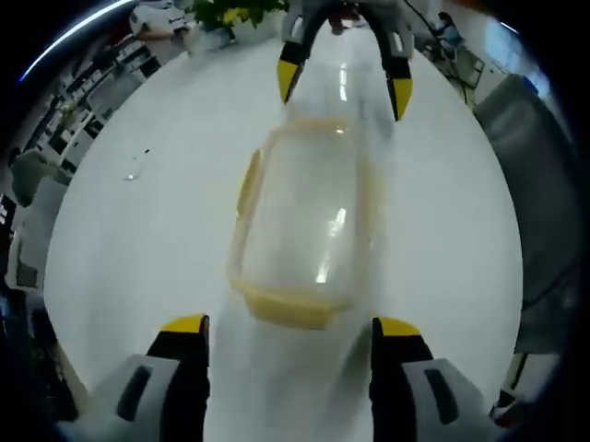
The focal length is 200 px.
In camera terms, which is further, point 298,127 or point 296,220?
point 298,127

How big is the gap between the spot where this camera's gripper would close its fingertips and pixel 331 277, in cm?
4.1

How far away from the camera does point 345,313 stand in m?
0.135

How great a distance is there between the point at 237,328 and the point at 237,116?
0.259 meters

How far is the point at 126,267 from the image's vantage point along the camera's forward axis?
174 mm

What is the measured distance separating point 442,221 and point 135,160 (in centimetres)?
45.0

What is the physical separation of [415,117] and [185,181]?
1.033 feet

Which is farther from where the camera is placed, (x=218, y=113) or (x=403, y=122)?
(x=218, y=113)

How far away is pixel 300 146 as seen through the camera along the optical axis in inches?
7.71

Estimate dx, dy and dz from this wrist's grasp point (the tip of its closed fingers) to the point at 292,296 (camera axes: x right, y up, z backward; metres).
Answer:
(0.003, -0.002, -0.020)

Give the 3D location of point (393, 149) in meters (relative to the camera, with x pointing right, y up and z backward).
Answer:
(0.112, 0.087, -0.183)

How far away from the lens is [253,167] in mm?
194

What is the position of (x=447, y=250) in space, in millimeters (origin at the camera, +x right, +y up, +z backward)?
(145, -20, -138)

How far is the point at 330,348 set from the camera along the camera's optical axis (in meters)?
0.127

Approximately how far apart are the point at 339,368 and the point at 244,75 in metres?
0.471

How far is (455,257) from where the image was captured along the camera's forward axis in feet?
0.440

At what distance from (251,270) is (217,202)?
7.9cm

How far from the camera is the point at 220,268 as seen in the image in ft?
0.524

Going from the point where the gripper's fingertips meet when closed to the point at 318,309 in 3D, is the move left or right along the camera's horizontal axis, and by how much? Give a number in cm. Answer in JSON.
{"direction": "right", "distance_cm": 2.3}

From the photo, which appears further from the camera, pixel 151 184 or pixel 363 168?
pixel 151 184

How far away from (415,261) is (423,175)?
0.095m

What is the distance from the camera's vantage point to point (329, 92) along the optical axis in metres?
0.232

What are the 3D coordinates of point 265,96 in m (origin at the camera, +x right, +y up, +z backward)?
(-0.041, 0.201, -0.246)

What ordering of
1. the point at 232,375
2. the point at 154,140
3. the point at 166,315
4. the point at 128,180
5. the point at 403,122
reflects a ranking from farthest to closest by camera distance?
the point at 154,140 → the point at 128,180 → the point at 403,122 → the point at 166,315 → the point at 232,375

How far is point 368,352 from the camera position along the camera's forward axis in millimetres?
121

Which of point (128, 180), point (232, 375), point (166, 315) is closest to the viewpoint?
point (232, 375)

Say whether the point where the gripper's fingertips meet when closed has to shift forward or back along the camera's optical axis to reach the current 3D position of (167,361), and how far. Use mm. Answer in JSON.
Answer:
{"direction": "back", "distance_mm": 71}
